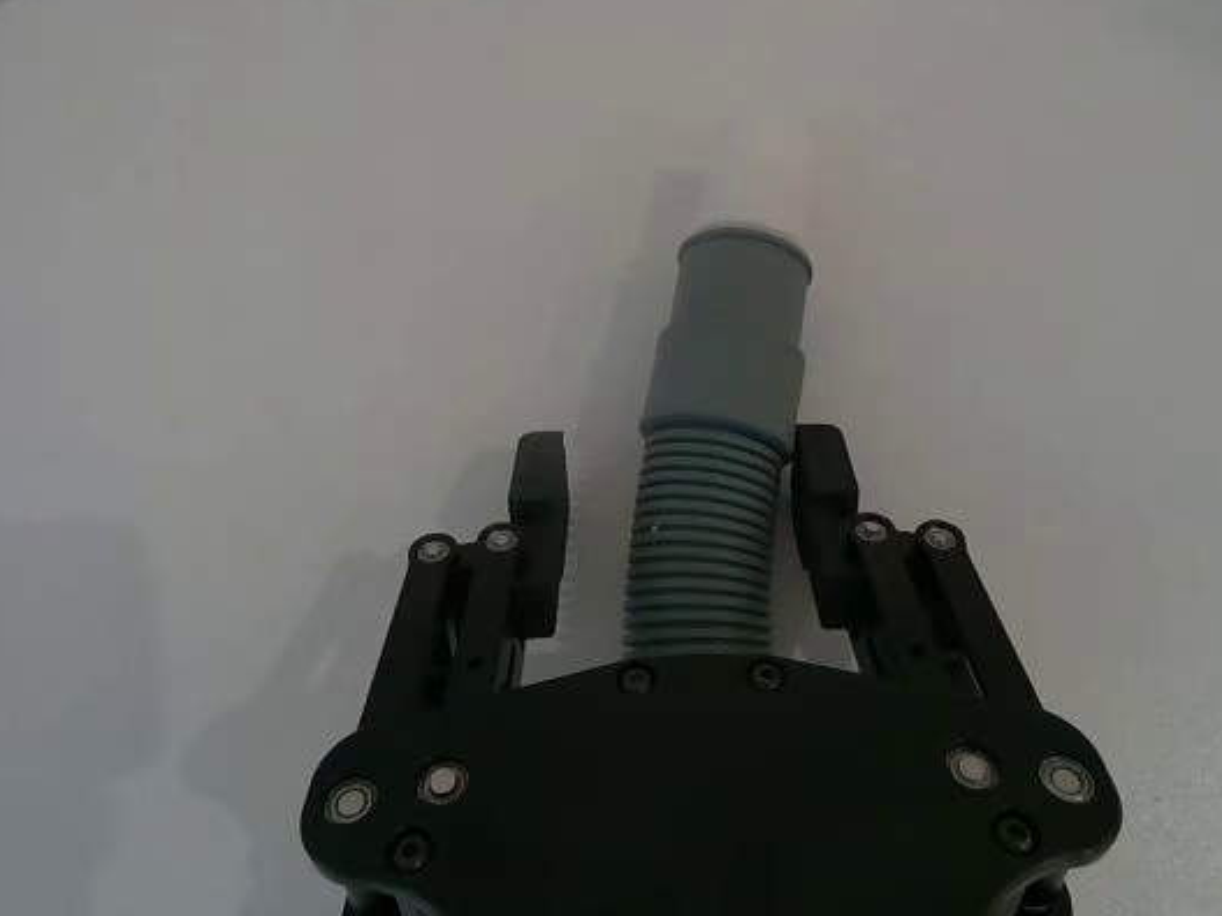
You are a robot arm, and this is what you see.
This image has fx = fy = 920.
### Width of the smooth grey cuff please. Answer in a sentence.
A gripper closing on the smooth grey cuff needs an opening of about 25 millimetres.

